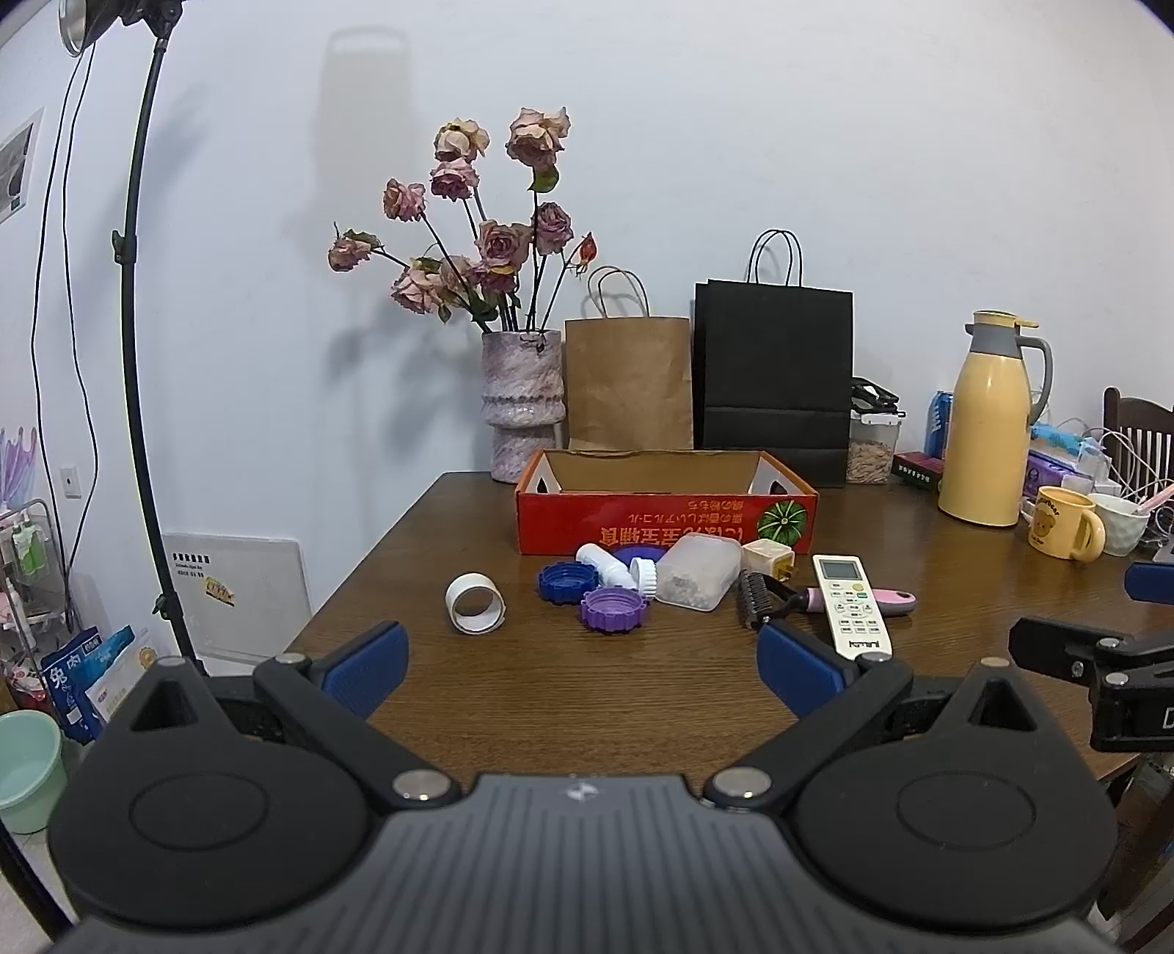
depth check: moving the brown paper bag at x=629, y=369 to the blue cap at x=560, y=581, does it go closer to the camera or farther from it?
closer
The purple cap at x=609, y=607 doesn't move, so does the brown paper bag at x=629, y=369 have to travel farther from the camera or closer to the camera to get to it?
closer
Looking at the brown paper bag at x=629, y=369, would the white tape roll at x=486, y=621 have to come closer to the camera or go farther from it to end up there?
farther
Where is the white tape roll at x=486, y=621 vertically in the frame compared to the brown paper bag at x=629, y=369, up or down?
down
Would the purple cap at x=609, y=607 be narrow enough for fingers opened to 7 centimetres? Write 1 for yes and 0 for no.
1
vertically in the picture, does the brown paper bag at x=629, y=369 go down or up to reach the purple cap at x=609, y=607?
down
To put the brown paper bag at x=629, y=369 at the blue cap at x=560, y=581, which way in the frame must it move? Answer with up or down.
down
